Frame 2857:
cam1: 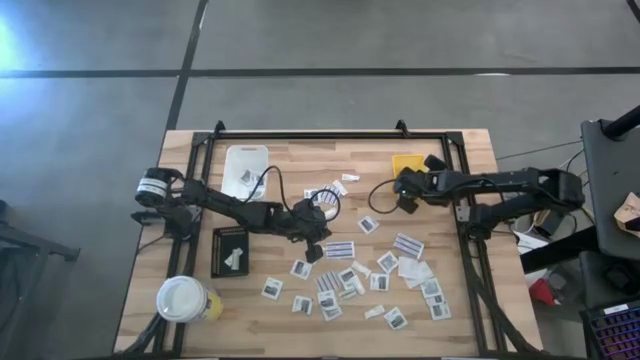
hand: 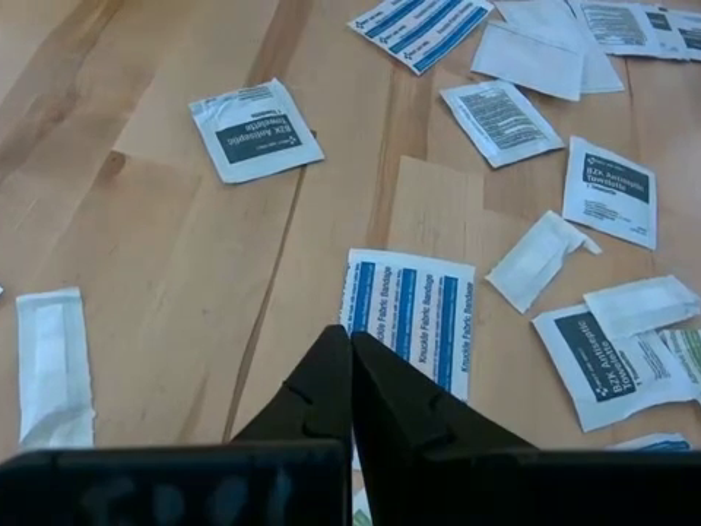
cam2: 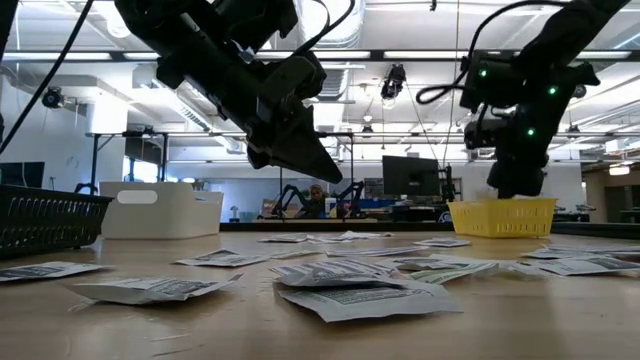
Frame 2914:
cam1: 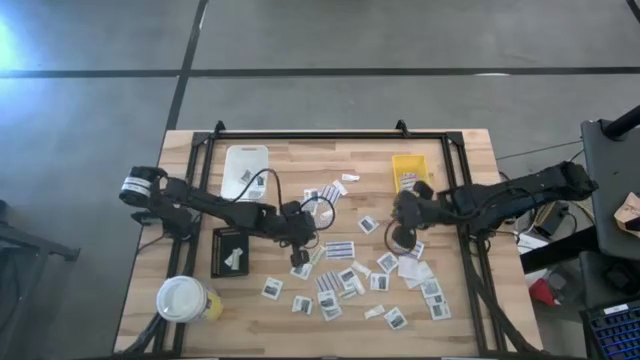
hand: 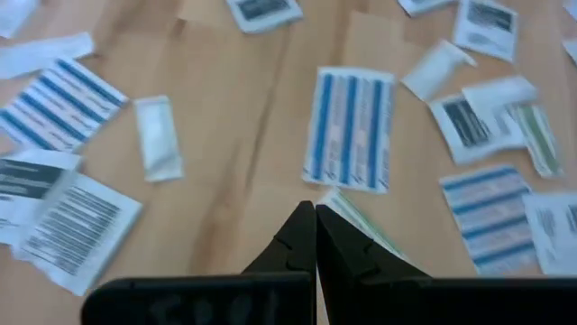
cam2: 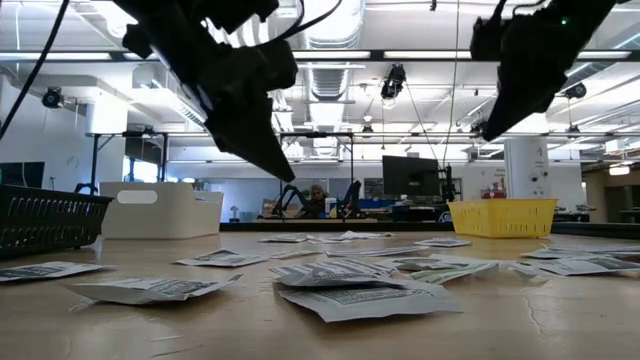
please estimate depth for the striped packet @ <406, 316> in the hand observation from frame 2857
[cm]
Its depth is about 19.6 centimeters.

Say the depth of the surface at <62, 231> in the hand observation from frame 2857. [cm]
About 18.0 centimeters from the camera.

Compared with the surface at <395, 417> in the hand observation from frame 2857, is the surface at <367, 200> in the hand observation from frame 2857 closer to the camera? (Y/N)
N

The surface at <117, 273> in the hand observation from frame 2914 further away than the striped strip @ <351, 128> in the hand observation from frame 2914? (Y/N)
N

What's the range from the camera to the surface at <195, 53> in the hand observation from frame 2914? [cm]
Somewhere near 21.2 centimeters.

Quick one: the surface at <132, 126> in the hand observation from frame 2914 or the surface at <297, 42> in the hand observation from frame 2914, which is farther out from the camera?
That would be the surface at <297, 42> in the hand observation from frame 2914.

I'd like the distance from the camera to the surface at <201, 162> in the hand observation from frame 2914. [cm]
Maybe 18.6 centimeters.

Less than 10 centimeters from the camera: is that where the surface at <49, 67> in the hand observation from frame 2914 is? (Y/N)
N

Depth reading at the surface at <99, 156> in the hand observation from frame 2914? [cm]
Estimated at 18.2 centimeters.

